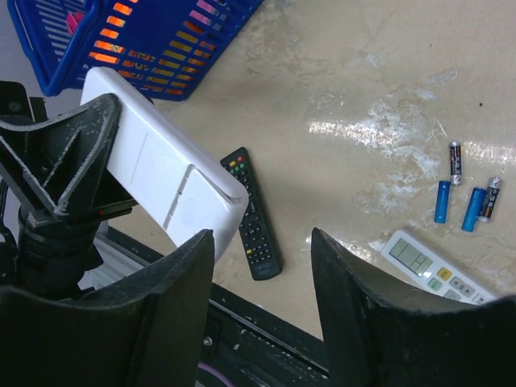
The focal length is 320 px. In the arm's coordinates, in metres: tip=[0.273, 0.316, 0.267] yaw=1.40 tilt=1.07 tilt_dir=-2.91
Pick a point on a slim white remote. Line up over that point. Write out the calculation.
Slim white remote: at (429, 269)
Going straight down, the gripper lands at: (392, 226)
Gap right in the picture ≈ 0.038 m
Gap up in the picture ≈ -0.042 m
Picture right, in the arm's axes = (cos(yaw), sin(yaw)) = (cos(1.40), sin(1.40)) = (0.170, 0.985)
Picture up, in the arm's axes = (-sin(yaw), cos(yaw)) = (-0.985, 0.170)
Move = gap right * picture right + gap up * picture up = 0.038 * (0.170, 0.985) + (-0.042) * (-0.985, 0.170) = (0.048, 0.030) m
Target = tip + move = (0.273, 0.316) + (0.048, 0.030) = (0.321, 0.346) m
Length of the move = sqrt(0.048^2 + 0.030^2) = 0.057 m
Lined up to begin with (within 0.02 m)? 0.057 >= 0.02, so no
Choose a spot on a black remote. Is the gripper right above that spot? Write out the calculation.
Black remote: at (260, 246)
Going straight down, the gripper lands at: (392, 226)
Gap right in the picture ≈ -0.160 m
Gap up in the picture ≈ -0.029 m
Picture right, in the arm's axes = (cos(yaw), sin(yaw)) = (cos(1.40), sin(1.40)) = (0.170, 0.985)
Picture up, in the arm's axes = (-sin(yaw), cos(yaw)) = (-0.985, 0.170)
Move = gap right * picture right + gap up * picture up = -0.160 * (0.170, 0.985) + (-0.029) * (-0.985, 0.170) = (0.001, -0.163) m
Target = tip + move = (0.273, 0.316) + (0.001, -0.163) = (0.274, 0.153) m
Length of the move = sqrt(0.001^2 + (-0.163)^2) = 0.163 m
Lined up (within 0.02 m)? 0.163 >= 0.02, so no
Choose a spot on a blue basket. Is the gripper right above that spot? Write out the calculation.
Blue basket: at (162, 43)
Going straight down, the gripper lands at: (392, 226)
Gap right in the picture ≈ -0.246 m
Gap up in the picture ≈ 0.232 m
Picture right, in the arm's axes = (cos(yaw), sin(yaw)) = (cos(1.40), sin(1.40)) = (0.170, 0.985)
Picture up, in the arm's axes = (-sin(yaw), cos(yaw)) = (-0.985, 0.170)
Move = gap right * picture right + gap up * picture up = -0.246 * (0.170, 0.985) + 0.232 * (-0.985, 0.170) = (-0.270, -0.203) m
Target = tip + move = (0.273, 0.316) + (-0.270, -0.203) = (0.003, 0.113) m
Length of the move = sqrt((-0.270)^2 + (-0.203)^2) = 0.338 m
Lined up (within 0.02 m)? 0.338 >= 0.02, so no
